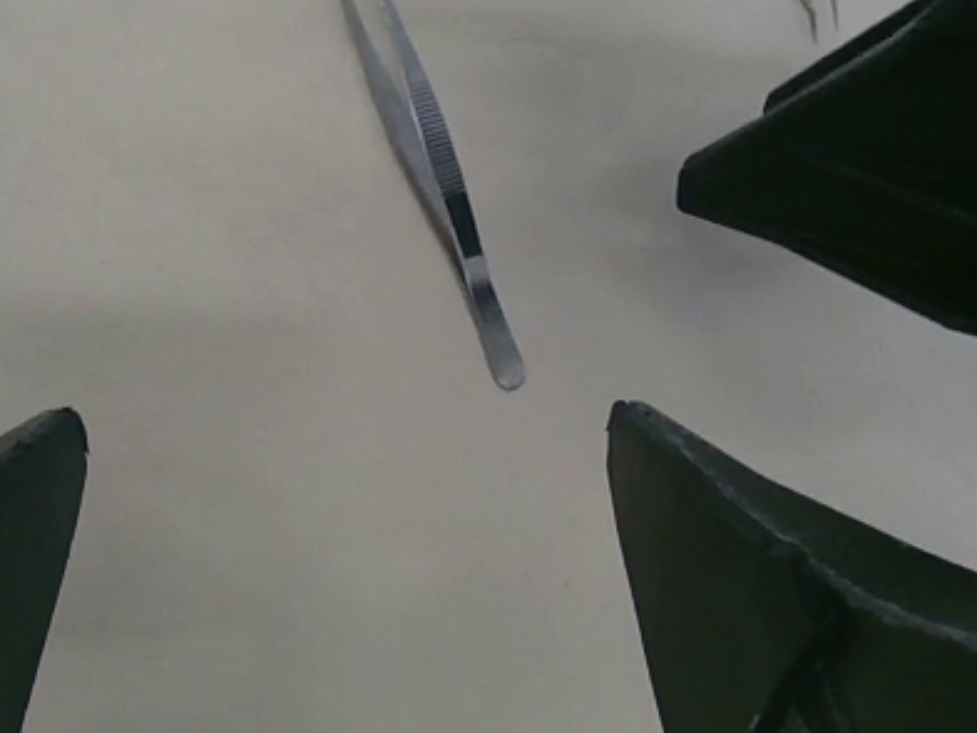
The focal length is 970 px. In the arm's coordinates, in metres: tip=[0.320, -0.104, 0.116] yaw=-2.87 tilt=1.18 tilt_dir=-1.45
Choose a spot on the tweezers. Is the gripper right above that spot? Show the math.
Tweezers: pixel (416, 125)
Spot straight below the gripper: (218, 479)
Error right in the image ≈ 0.052 m
Error up in the image ≈ 0.103 m
Image right, in the arm's axes = (cos(yaw), sin(yaw)) = (cos(-2.87), sin(-2.87)) = (-0.963, -0.268)
Image up, in the arm's axes = (-sin(yaw), cos(yaw)) = (0.268, -0.963)
Move = error right · image right + error up · image up = 0.052 · (-0.963, -0.268) + 0.103 · (0.268, -0.963) = (-0.022, -0.113) m
New position = tip + move = (0.320, -0.104) + (-0.022, -0.113) = (0.298, -0.217) m
Length of the move = √((-0.022)² + (-0.113)²) = 0.115 m
Lined up (within 0.02 m)? 0.115 ≥ 0.02, so no
